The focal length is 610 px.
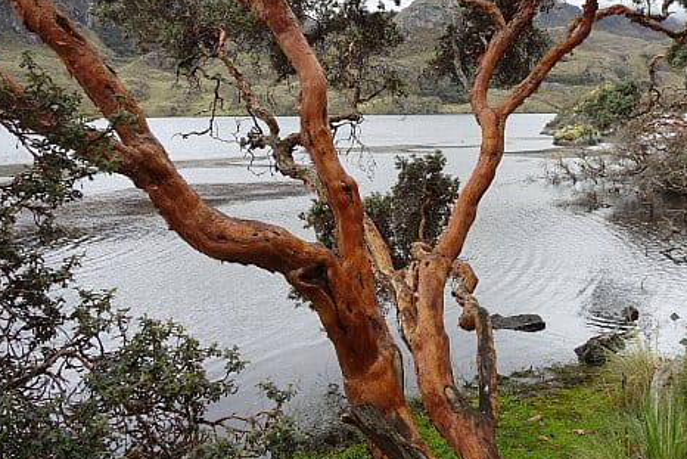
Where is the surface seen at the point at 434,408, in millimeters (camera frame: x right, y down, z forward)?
(963, 1850, 6498)

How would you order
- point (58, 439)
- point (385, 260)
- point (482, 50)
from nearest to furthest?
point (58, 439), point (385, 260), point (482, 50)

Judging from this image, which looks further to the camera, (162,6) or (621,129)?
(621,129)

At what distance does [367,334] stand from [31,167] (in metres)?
3.44

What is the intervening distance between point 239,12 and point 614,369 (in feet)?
24.9

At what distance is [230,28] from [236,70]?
87 cm

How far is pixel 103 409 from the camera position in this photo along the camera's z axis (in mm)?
4002

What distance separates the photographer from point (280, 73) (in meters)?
10.3

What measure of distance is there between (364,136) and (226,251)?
235 feet

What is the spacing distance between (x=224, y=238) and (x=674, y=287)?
14013mm

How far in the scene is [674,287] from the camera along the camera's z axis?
1554 centimetres

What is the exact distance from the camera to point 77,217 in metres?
28.5

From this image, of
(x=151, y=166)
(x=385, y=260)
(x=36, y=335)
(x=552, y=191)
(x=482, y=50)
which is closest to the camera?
(x=36, y=335)

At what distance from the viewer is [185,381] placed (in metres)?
4.26

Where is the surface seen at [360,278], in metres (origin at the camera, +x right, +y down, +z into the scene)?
(0.19, 0.49, 6.41)

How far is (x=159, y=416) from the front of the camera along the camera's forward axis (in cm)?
438

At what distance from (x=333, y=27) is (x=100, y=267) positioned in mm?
13130

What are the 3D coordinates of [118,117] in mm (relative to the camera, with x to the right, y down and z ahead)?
(-1658, -848, 4758)

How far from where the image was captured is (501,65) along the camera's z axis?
10980 millimetres

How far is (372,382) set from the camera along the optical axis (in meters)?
6.28

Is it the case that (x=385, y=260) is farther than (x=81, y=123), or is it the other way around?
(x=385, y=260)

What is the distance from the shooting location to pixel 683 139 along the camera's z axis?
75.4 feet

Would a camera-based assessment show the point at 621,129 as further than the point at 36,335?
Yes
